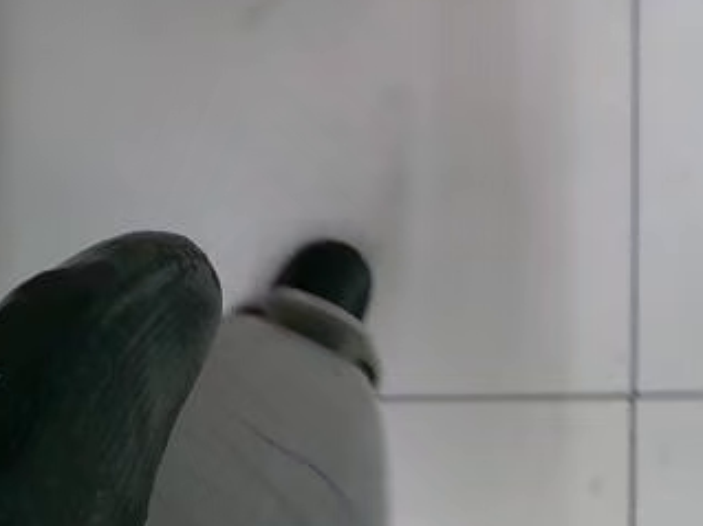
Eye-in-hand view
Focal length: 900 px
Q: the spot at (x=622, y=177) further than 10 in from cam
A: Yep.
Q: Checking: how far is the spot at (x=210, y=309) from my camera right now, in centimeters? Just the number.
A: 10
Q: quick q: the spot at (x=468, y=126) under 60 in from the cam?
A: Yep.
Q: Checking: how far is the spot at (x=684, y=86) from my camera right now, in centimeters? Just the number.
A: 61
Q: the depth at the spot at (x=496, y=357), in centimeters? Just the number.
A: 62
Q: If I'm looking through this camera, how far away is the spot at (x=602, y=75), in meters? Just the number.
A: 0.61
